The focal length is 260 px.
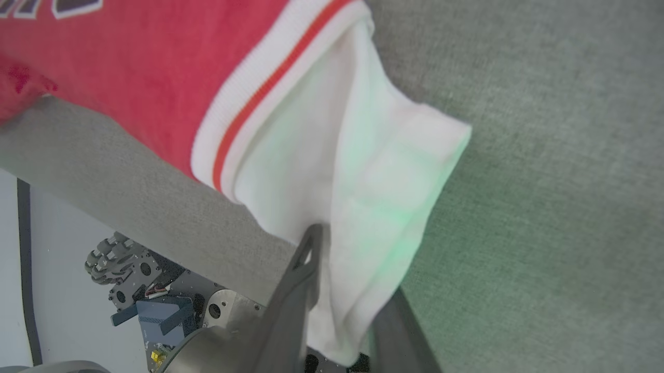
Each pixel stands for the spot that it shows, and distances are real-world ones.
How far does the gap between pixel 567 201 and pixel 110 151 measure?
0.229 m

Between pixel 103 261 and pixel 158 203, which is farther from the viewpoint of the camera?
pixel 103 261

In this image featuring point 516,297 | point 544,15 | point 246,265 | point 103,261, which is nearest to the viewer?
point 544,15

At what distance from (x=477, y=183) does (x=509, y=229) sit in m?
0.021

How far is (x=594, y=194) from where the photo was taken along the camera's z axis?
8.5 centimetres

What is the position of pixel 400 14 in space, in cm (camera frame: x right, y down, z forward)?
(2.4, -6.1, 9.0)

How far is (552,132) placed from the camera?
0.280ft

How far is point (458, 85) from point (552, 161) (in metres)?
0.042

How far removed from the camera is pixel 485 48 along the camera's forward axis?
0.086m

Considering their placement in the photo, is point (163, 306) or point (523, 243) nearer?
point (523, 243)

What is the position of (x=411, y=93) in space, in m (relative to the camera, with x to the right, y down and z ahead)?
(0.030, -0.034, 0.095)

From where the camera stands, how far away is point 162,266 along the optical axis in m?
0.396

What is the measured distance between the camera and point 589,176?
0.085 meters

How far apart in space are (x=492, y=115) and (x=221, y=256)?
5.66 inches

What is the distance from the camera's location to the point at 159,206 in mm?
150

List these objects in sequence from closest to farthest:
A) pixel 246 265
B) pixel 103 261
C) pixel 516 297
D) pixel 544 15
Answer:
pixel 544 15, pixel 516 297, pixel 246 265, pixel 103 261

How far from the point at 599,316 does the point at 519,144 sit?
0.073m

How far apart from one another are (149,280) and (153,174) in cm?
36.1

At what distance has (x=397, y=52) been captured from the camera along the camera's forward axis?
0.306 feet

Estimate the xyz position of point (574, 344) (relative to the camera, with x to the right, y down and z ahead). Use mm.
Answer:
(96, 63, 96)

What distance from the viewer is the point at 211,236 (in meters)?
0.141

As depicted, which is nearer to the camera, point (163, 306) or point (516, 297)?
point (516, 297)

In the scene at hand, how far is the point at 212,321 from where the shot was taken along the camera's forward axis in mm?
413
